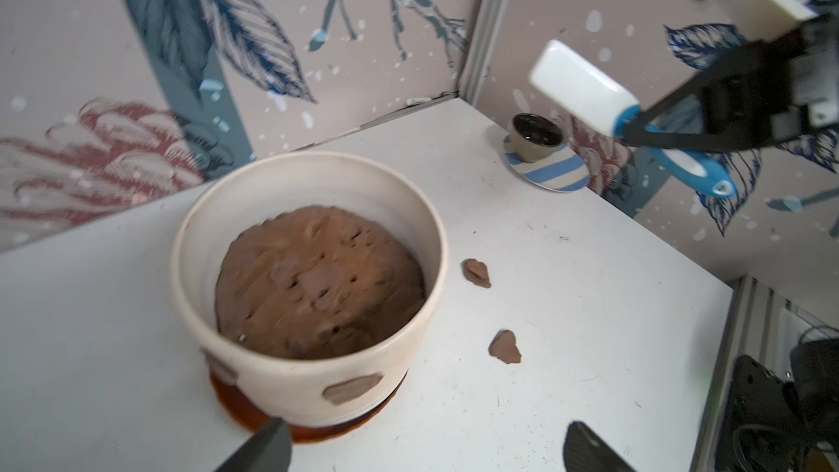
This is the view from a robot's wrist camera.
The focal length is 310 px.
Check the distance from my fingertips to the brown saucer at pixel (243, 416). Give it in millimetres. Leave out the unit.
274
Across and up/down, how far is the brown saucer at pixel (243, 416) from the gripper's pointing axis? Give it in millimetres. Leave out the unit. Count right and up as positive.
-173, -166
